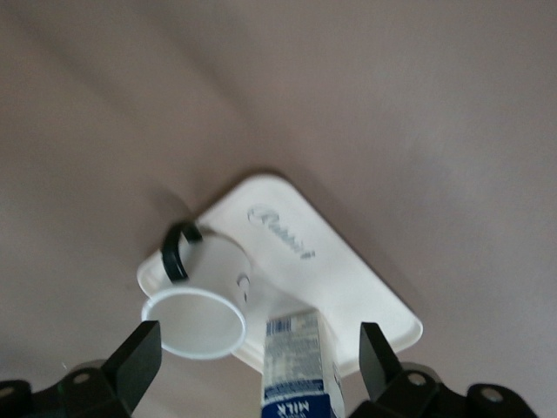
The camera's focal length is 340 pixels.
- Point to the tray, then give the depth in millimetres. Don't guess: give 'skip' if it isn't shown.
- (348,279), 387 millimetres
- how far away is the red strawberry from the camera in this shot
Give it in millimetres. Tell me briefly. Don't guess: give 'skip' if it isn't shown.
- skip
